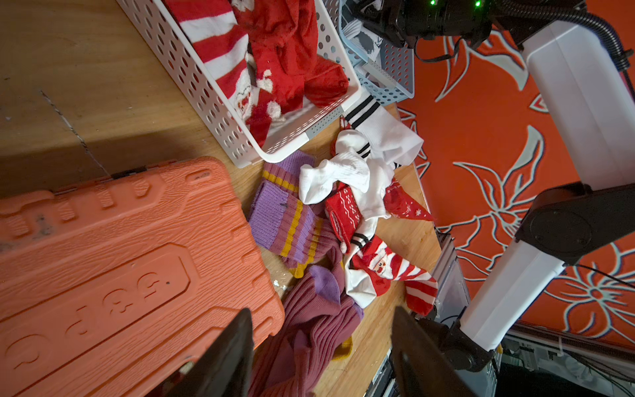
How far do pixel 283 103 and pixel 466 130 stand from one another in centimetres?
49.3

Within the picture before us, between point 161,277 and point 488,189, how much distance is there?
695 mm

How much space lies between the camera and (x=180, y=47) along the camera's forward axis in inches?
7.76

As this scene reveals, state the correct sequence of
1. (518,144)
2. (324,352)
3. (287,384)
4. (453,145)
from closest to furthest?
(287,384) < (324,352) < (518,144) < (453,145)

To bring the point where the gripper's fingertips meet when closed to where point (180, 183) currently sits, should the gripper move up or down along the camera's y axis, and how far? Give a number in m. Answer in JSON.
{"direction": "up", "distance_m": 0.057}

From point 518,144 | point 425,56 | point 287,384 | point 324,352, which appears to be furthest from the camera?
point 425,56

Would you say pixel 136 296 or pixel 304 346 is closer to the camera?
pixel 136 296

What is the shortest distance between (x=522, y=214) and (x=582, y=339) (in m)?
0.338

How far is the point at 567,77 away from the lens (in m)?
0.252

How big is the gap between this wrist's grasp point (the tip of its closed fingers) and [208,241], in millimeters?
149

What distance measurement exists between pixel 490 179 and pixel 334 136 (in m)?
0.441

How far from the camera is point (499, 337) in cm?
38.4

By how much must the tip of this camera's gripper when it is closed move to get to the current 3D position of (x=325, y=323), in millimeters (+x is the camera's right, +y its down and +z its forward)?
(6, 119, 212)

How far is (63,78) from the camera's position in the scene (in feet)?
0.640

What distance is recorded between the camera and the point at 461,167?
60.2 cm

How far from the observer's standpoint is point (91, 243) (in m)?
0.155

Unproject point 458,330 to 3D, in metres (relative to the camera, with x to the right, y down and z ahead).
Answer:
(0.259, 0.245, 0.420)

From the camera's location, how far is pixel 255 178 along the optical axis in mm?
296

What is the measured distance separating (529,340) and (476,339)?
1.336ft

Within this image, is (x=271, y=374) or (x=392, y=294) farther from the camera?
(x=392, y=294)

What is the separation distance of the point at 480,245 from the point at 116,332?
2.569ft

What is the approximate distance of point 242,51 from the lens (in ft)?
0.762

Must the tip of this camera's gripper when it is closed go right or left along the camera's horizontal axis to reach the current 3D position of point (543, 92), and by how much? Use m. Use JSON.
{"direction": "right", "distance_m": 0.273}

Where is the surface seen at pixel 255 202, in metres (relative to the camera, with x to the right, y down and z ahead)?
(-0.081, 0.012, 0.277)

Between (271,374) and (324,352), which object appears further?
(324,352)

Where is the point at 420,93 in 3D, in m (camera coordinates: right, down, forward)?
(0.267, -0.248, 0.601)

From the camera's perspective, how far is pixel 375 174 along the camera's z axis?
1.271 ft
